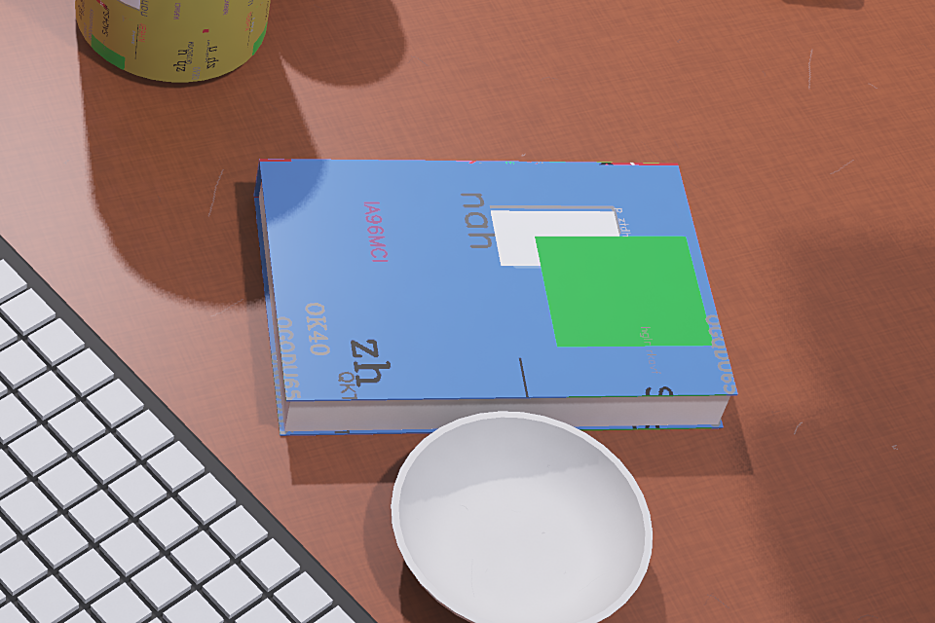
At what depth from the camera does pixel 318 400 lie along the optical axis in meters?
0.899

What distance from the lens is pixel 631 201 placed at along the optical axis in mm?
995

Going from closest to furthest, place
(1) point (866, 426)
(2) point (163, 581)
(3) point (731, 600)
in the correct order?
(2) point (163, 581), (3) point (731, 600), (1) point (866, 426)

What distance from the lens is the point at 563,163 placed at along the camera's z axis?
3.289ft

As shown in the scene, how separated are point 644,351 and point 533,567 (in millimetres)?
110

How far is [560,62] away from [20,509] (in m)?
0.367

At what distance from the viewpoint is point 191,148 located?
1.003 meters

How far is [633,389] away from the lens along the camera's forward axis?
0.929 m

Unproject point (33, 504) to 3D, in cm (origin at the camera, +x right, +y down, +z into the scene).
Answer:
(-16.5, 7.4, 85.5)

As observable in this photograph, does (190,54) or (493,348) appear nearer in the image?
(493,348)

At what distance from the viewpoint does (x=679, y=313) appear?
3.147ft

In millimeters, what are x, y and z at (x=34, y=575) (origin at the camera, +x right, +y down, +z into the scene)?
(-161, 99, 836)

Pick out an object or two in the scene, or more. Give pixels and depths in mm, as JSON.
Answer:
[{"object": "book", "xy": [485, 295], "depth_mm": 947}]

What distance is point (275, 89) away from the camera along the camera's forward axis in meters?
1.035

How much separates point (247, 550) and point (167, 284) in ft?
0.474

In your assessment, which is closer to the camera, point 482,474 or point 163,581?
point 163,581

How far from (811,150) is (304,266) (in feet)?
0.896

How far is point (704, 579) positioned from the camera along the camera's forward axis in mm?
907
